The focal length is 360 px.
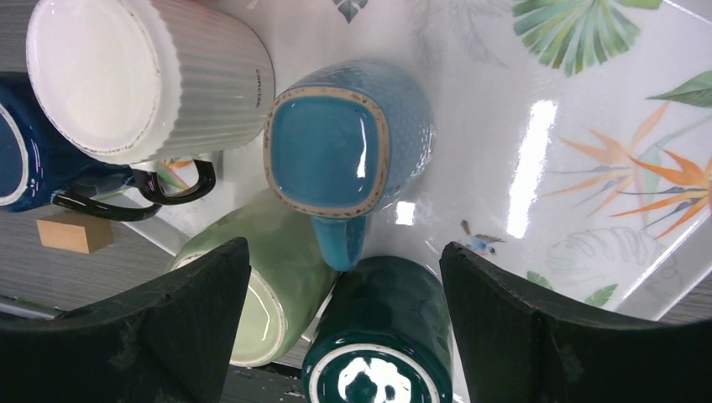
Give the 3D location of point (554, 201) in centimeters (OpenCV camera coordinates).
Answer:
(12.6, -0.3, 22.4)

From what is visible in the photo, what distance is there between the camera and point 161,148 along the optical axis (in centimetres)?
17.3

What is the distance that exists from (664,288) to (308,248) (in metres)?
0.215

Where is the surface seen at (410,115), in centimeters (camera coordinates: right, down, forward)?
(2.6, -3.9, 15.6)

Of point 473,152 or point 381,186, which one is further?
point 473,152

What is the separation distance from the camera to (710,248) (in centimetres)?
20.4

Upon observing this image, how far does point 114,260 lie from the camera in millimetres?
330

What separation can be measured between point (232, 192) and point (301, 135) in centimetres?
15.3

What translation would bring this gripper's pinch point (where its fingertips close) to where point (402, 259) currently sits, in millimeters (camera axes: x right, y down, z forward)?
(38, 19, 103)

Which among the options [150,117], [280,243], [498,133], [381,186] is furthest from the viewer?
[498,133]

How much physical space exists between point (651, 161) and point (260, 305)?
233mm

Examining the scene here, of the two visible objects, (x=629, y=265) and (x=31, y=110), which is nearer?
(x=31, y=110)

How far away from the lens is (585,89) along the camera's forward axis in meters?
0.204

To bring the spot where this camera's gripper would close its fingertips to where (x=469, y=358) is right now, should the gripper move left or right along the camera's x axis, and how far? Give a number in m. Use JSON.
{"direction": "right", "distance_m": 0.041}

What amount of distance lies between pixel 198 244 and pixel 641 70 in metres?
0.256

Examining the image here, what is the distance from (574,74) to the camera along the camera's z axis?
20.3 cm

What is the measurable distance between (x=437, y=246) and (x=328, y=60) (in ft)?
0.465

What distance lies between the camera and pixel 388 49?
220 millimetres

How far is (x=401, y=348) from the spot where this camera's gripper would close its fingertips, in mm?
65

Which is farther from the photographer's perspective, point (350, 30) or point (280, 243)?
point (350, 30)

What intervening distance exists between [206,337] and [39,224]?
30.1cm

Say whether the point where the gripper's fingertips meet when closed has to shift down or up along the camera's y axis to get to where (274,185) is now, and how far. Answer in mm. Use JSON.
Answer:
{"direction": "up", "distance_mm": 26}

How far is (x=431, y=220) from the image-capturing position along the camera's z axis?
0.244 meters

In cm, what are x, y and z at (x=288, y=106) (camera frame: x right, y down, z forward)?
(-2.4, -3.8, 13.6)

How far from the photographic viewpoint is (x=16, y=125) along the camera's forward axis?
0.197 metres

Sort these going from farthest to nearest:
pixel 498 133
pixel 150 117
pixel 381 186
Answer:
1. pixel 498 133
2. pixel 150 117
3. pixel 381 186

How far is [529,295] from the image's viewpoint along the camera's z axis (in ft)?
0.290
